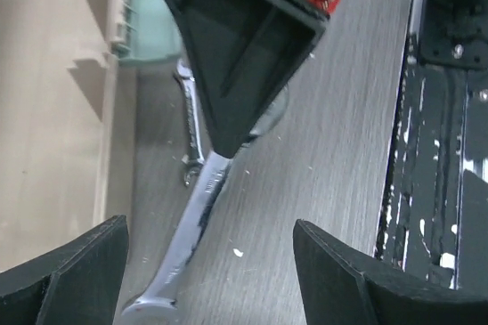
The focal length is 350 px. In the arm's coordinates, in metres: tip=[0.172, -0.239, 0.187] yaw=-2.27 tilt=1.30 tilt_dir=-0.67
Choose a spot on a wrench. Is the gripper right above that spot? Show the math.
Wrench: at (183, 74)
Spot straight below the gripper: (232, 283)
Error right in the image ≈ -0.049 m
Error up in the image ≈ 0.228 m
Image right, in the arm's axes = (cos(yaw), sin(yaw)) = (cos(-2.27), sin(-2.27)) = (-0.644, -0.765)
Image up, in the arm's axes = (-sin(yaw), cos(yaw)) = (0.765, -0.644)
Move = error right × image right + error up × image up = -0.049 × (-0.644, -0.765) + 0.228 × (0.765, -0.644) = (0.206, -0.109) m
Goal = tip + move = (0.172, -0.239) + (0.206, -0.109) = (0.378, -0.348) m
Length of the move = √(0.206² + (-0.109)²) = 0.233 m
Lined up (within 0.02 m)? 0.233 ≥ 0.02, so no
